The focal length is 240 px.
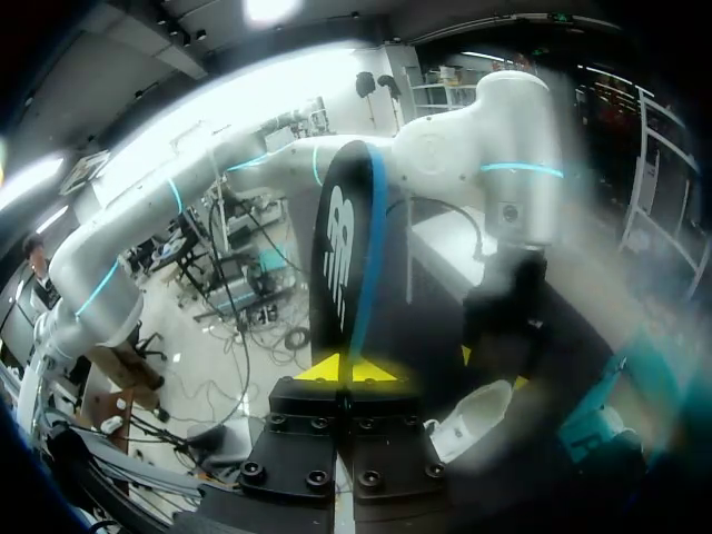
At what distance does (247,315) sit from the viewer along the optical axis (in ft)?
6.143

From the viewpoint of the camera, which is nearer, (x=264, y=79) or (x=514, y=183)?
(x=514, y=183)

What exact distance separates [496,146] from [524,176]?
4.6cm

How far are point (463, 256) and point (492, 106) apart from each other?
484 mm

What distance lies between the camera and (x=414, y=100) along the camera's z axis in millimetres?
3934

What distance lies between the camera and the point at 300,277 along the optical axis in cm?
200.1

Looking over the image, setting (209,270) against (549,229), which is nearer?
(549,229)

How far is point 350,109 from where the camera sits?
376.8 centimetres

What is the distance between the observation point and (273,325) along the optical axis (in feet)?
5.753

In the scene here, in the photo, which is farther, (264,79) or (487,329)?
(264,79)

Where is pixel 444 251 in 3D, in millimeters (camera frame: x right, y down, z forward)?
(272, -50, 632)

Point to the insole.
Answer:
(346,256)

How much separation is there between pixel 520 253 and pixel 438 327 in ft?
1.352

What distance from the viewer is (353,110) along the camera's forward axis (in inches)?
149.43

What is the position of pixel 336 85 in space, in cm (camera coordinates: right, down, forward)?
(-23.1, -345.0, 340.7)

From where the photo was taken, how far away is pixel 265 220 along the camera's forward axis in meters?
3.210

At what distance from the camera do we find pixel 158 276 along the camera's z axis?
3136 millimetres

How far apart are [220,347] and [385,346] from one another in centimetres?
165.6
